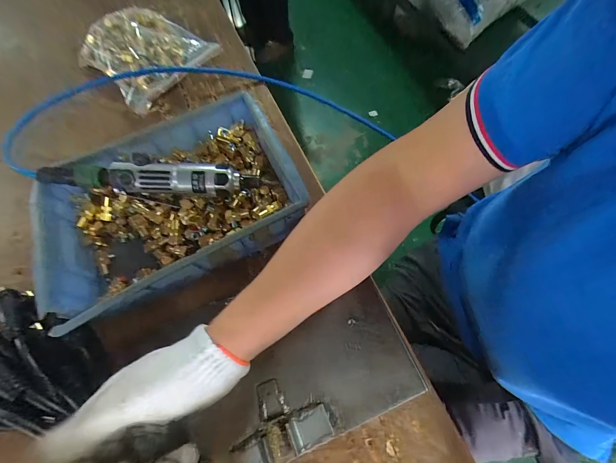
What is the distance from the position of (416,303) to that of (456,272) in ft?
0.274

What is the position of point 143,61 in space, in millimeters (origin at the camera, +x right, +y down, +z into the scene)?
(-297, -307, 515)

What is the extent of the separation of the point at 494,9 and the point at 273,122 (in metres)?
1.830

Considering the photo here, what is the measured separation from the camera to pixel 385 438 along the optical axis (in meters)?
0.290

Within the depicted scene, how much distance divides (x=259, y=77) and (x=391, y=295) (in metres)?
0.458

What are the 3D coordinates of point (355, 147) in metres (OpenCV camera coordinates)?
(0.232, -0.413, 1.400)

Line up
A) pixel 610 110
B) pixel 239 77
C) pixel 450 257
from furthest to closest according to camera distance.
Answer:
pixel 239 77 > pixel 450 257 > pixel 610 110

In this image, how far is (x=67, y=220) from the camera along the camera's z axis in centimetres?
36.4

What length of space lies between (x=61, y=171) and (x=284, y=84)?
37.0cm

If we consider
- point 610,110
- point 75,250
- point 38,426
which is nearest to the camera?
point 610,110

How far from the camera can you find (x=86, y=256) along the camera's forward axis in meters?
0.363

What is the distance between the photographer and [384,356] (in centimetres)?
31.3

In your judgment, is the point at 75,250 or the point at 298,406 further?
the point at 75,250

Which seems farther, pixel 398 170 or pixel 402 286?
pixel 402 286

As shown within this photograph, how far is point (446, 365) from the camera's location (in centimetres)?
41.9

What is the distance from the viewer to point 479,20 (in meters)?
1.534

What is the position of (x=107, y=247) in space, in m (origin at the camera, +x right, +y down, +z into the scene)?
(-0.269, 0.022, 0.384)

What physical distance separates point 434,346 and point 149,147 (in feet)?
1.683

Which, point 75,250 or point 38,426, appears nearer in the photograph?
point 38,426

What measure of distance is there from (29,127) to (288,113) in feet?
2.879

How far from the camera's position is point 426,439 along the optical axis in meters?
0.287

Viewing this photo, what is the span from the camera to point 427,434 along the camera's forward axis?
0.289 metres

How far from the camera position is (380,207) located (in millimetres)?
274
